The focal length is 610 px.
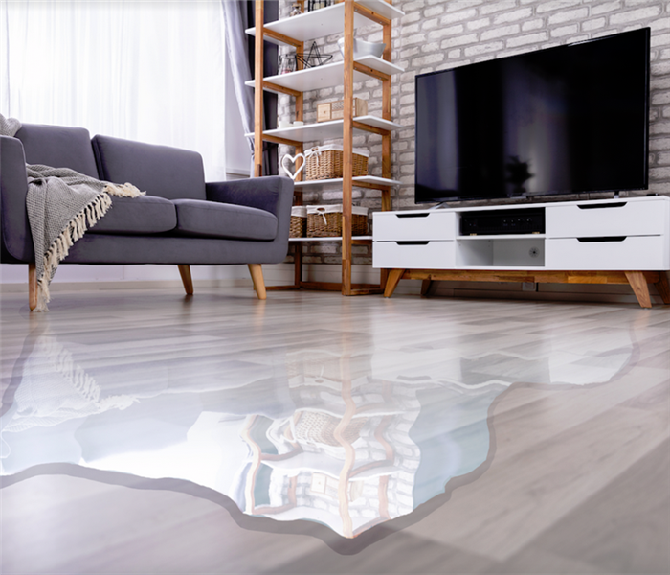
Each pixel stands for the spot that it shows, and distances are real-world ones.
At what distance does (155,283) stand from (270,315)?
2278 mm

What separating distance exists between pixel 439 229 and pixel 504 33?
130cm

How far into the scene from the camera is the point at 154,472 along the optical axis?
0.56m

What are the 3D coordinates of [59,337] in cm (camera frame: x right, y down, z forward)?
(-69, 13, 152)

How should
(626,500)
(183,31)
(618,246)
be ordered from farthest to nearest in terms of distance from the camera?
(183,31), (618,246), (626,500)

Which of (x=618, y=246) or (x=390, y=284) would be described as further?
(x=390, y=284)

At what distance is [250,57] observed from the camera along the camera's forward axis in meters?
4.56

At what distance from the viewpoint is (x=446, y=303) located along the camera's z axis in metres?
2.95

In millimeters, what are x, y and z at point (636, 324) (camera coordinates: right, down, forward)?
(972, 119, 1966)

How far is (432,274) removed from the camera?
3.33 metres

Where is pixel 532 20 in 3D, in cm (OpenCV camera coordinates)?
(112, -151, 346)

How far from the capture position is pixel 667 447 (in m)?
0.64

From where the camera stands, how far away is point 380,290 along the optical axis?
384 centimetres

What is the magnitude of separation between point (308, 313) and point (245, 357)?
1072 mm

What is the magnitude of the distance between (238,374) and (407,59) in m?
3.38

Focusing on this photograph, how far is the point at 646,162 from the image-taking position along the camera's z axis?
9.32 feet

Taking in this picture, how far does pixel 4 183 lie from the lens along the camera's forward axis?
6.94 feet

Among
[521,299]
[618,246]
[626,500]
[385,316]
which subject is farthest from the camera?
[521,299]

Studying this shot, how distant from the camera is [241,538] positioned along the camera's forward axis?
16.7 inches

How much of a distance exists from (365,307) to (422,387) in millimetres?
1725

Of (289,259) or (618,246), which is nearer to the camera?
(618,246)

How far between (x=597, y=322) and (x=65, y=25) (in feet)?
11.2
